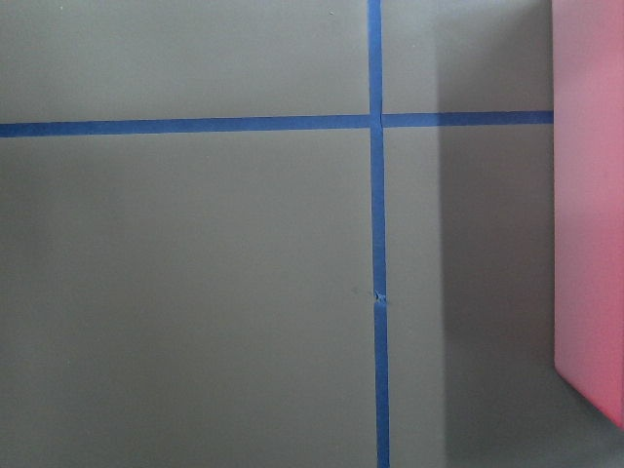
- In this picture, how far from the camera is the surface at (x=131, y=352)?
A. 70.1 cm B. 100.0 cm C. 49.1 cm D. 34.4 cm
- D.
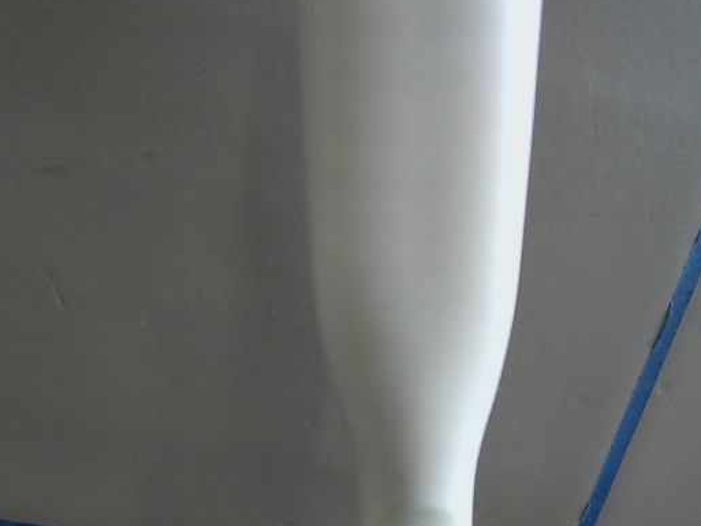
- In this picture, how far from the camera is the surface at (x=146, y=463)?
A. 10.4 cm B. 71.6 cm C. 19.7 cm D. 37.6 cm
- D.
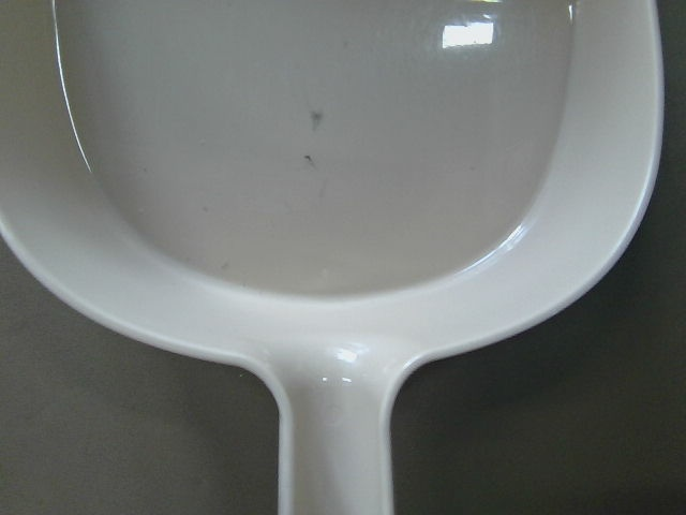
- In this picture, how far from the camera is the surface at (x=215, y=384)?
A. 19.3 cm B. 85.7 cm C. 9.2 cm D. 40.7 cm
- A.
